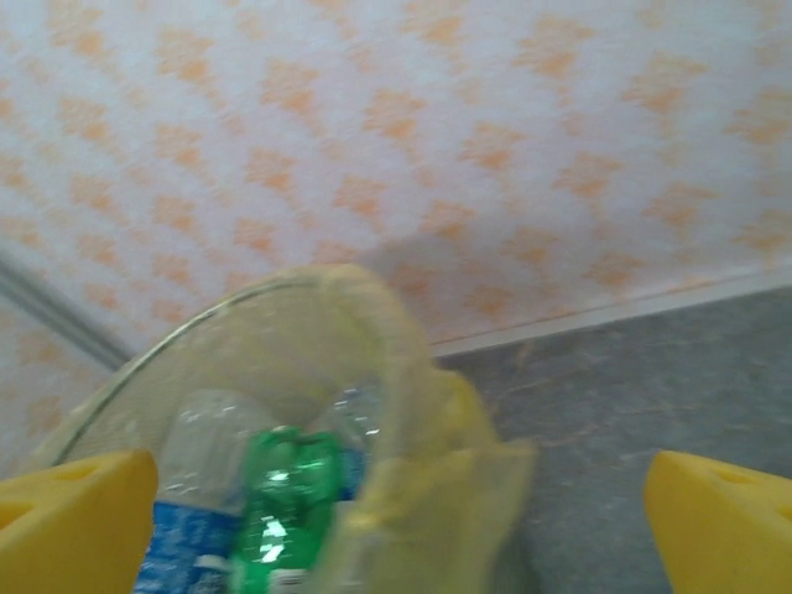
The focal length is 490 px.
Pulling the blue label seen at 186,562 toward the side edge of the photo it's closest to: left or right?
left

To hold on to the blue label seen at 186,562 for as long as possible while panning, which way should the camera go, left or right?
left

